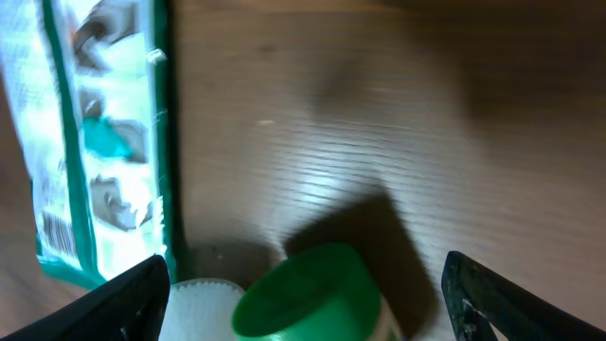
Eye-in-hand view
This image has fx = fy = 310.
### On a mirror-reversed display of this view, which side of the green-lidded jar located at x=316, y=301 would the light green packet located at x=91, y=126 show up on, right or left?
Right

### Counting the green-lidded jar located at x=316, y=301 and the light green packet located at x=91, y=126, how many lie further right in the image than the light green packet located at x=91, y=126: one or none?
One

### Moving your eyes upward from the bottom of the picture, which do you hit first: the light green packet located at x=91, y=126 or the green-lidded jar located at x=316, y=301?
The green-lidded jar

